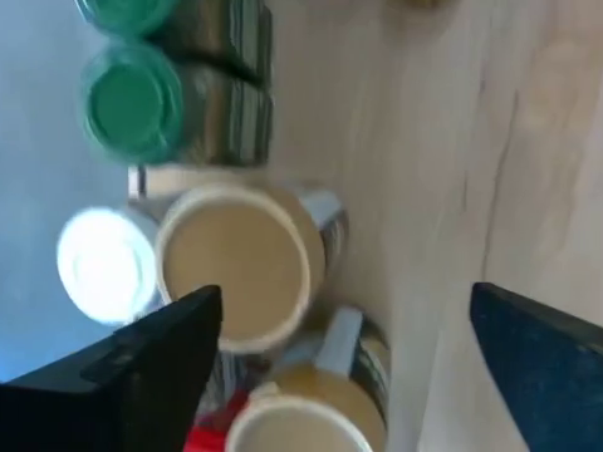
Tell me the distance from the viewpoint to the spot at (x=155, y=116). (in centimetres) Just the number.
13.8
Tell me the distance from the viewpoint to the tan-lidded jar @ (x=240, y=266). (in centimetres) Just the number.
13.5
Tell me the distance from the viewpoint to the spot at (x=383, y=156). (in centimetres) Just the number.
22.4
Tell me the distance from the viewpoint to the spot at (x=351, y=188). (in centimetres) Just the number.
23.1
Tell me the distance from the viewpoint to the spot at (x=190, y=231). (in centimetres) Just the number.
14.0
